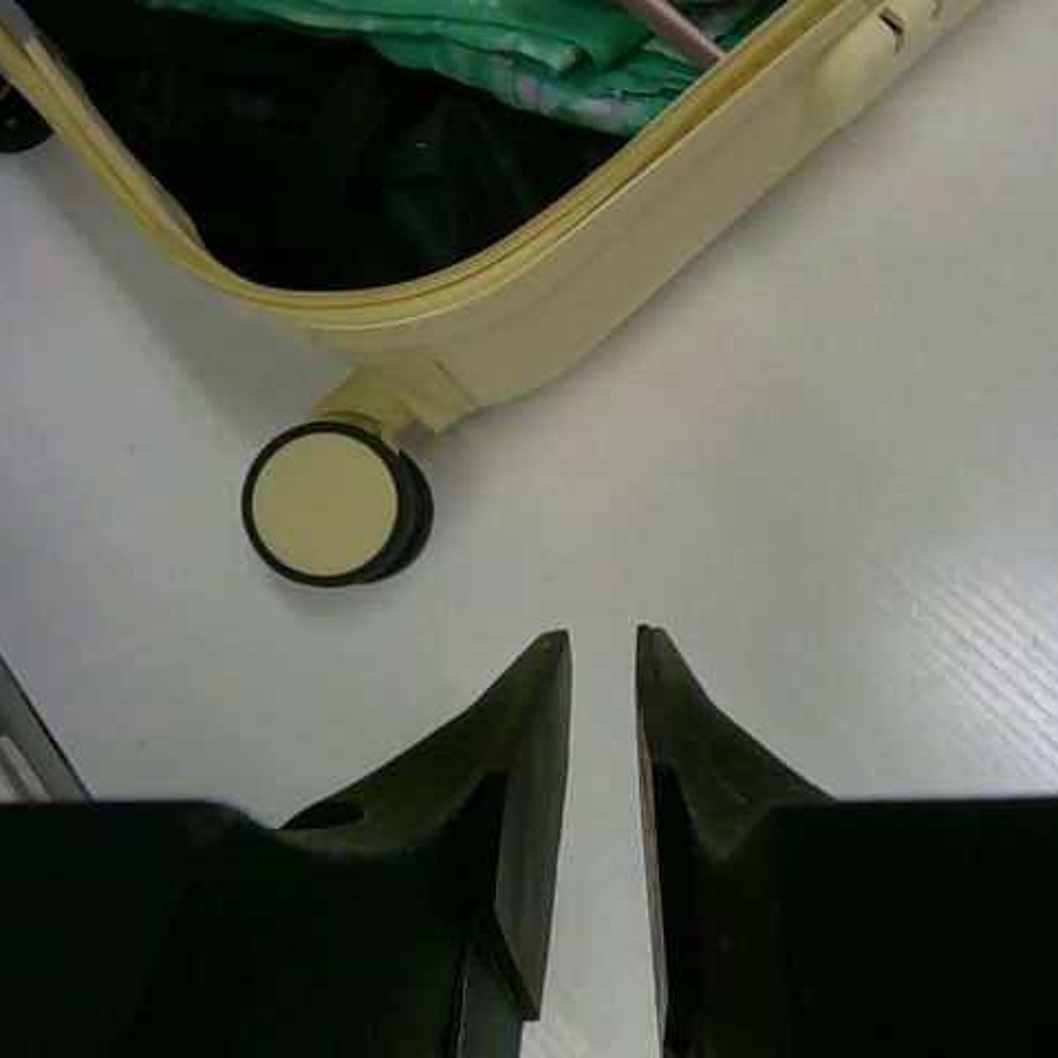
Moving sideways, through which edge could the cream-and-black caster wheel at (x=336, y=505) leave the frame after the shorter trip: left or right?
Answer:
left
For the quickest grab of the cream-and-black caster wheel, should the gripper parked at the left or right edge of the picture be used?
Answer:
left
